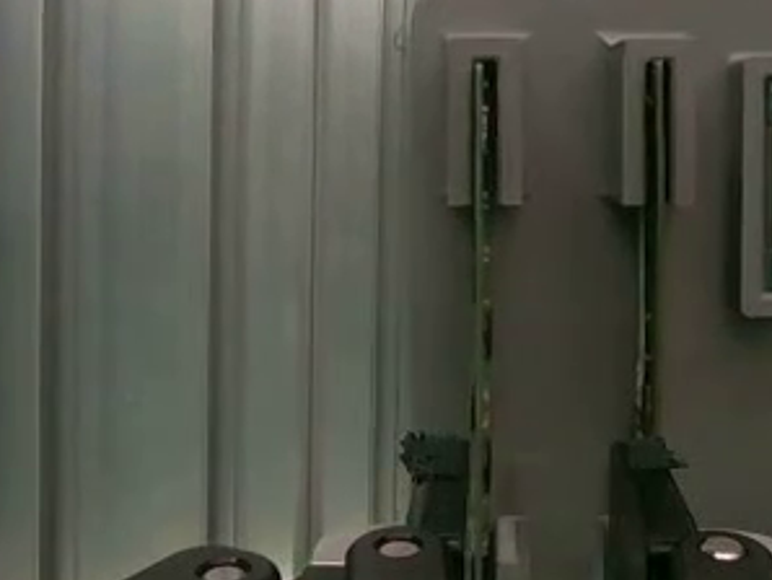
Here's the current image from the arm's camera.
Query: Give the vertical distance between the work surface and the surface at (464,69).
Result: The surface at (464,69) is 0.028 metres above the work surface.
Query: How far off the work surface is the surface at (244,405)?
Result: The surface at (244,405) is 0.000 metres above the work surface.
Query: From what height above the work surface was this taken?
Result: The camera is 0.242 metres above the work surface.
